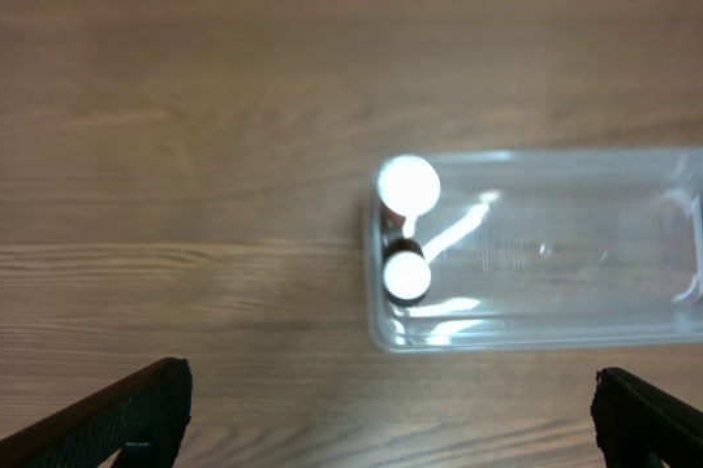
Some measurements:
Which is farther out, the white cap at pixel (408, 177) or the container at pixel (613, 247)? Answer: the container
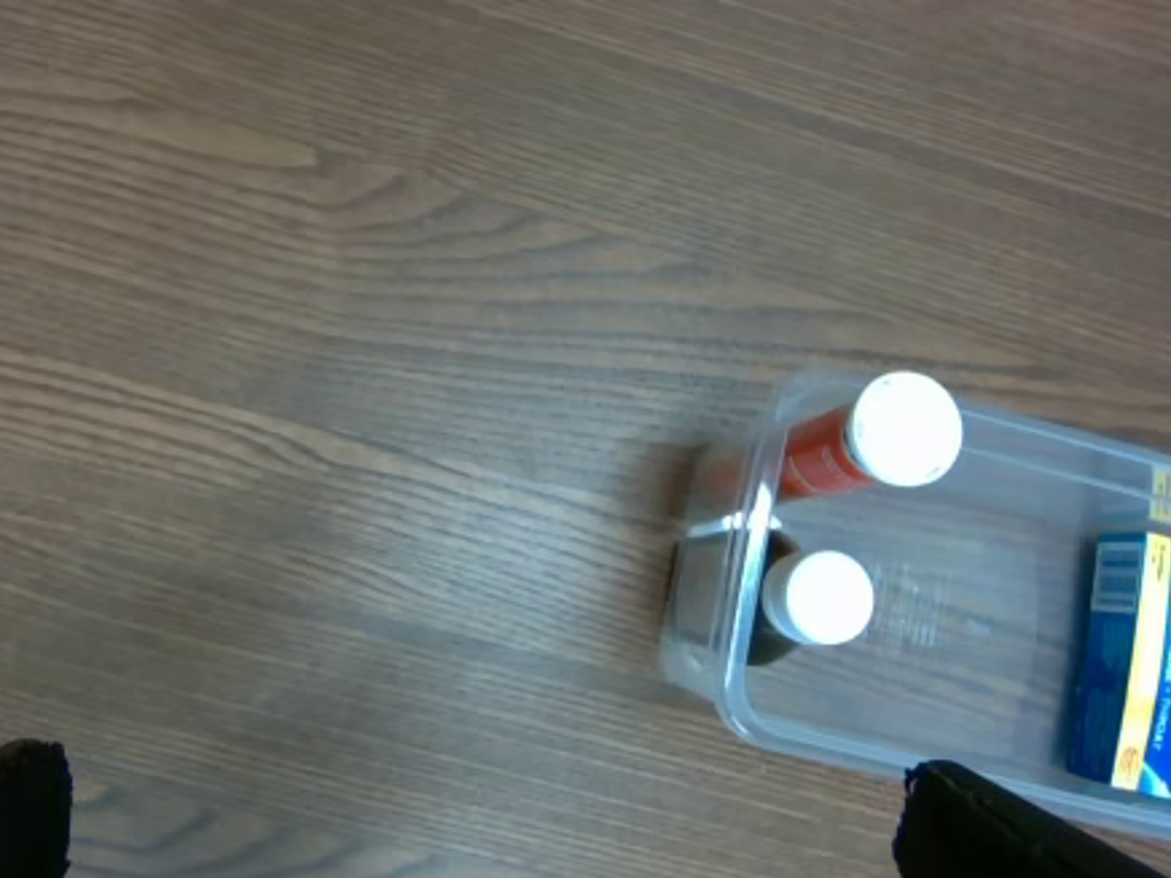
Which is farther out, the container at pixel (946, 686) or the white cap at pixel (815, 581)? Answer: the container
